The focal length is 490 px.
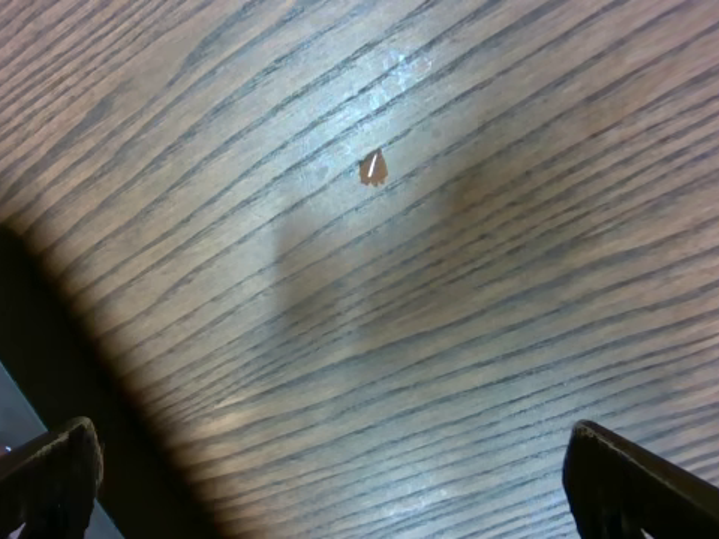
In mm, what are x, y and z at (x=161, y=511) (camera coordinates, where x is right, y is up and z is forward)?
(-73, -89, 174)

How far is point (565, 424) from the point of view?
17.1cm

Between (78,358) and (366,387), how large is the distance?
107 mm

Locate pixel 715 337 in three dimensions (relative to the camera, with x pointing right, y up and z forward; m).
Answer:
(0.111, -0.021, 0.158)

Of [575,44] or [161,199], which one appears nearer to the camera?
[575,44]

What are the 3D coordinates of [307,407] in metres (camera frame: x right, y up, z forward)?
(-0.020, -0.052, 0.181)

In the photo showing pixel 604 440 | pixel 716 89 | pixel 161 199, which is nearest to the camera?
pixel 604 440

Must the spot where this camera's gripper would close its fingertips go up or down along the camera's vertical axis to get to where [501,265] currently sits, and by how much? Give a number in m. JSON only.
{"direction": "up", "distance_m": 0.036}

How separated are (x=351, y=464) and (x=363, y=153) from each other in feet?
0.38

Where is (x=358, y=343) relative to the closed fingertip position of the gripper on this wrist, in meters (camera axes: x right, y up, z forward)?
(0.006, 0.008, 0.078)

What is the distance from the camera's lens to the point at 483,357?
0.17 metres

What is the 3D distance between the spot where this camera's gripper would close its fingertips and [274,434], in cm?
9.9

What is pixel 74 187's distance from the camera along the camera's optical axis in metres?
0.17

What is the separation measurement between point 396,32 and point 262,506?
0.18 meters

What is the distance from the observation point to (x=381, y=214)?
0.529 feet

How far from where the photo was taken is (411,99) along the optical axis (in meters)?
0.15

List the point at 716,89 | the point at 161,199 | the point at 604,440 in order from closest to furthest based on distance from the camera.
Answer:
the point at 604,440 → the point at 716,89 → the point at 161,199

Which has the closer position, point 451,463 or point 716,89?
point 716,89

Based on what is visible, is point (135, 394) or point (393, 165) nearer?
point (393, 165)

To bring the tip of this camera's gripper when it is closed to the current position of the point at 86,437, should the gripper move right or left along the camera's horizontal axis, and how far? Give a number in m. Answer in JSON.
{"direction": "left", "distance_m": 0.045}

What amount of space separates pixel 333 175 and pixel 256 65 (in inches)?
1.70

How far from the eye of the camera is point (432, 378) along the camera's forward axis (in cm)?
17.2

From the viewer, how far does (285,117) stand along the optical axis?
0.516 feet

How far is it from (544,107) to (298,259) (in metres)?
0.09

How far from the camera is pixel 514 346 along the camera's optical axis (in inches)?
6.55

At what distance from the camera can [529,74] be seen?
0.15 meters

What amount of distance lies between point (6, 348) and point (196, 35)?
0.12 meters
